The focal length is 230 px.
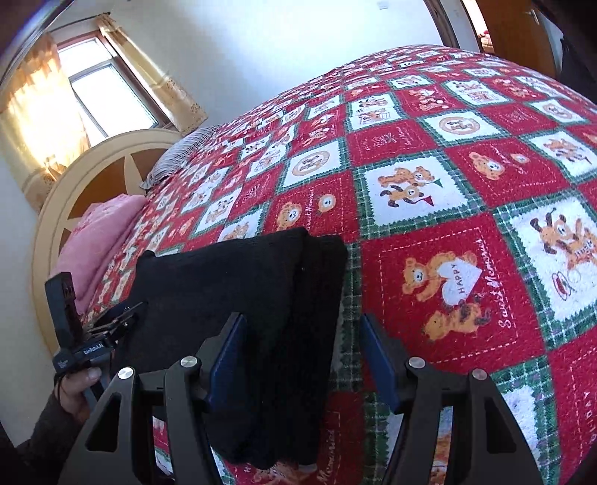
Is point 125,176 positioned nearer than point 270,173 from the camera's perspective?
No

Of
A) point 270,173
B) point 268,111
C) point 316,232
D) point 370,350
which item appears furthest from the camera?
point 268,111

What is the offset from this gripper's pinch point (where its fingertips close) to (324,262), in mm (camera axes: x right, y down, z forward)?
(15, -33, 17)

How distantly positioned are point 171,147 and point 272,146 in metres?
1.235

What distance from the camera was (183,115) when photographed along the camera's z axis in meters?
1.463

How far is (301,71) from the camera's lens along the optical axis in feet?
5.308

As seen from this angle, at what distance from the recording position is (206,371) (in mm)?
70

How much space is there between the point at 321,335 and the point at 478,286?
93 millimetres

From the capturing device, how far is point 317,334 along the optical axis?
0.125m

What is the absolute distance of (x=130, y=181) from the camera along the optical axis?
1.129 m

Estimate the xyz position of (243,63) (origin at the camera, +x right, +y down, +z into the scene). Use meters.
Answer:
(-0.526, -1.823, 1.553)

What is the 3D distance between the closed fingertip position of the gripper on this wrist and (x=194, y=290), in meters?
0.096

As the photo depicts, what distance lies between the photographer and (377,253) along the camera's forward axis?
146mm

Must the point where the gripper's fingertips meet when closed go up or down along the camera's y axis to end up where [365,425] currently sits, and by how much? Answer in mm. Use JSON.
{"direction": "down", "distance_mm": 46}

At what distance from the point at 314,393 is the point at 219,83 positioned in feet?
8.284

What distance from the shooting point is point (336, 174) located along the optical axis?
0.750 feet

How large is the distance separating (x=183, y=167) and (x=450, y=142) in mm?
1073

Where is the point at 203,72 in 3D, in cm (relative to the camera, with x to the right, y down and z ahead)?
(-94.5, -182.6, 159.0)

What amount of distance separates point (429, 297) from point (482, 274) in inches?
1.37

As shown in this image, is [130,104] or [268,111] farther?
[130,104]

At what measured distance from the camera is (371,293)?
5.15 inches

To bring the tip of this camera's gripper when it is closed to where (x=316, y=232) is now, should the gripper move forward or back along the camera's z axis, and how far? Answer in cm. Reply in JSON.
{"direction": "forward", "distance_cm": 5.6}

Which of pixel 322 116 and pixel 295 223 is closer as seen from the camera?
pixel 295 223

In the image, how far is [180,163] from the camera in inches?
43.96

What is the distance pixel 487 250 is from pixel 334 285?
0.099m

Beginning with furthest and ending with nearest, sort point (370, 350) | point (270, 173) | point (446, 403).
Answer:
point (270, 173) > point (370, 350) > point (446, 403)

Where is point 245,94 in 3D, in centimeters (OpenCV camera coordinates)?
(-53.1, -159.5, 181.4)
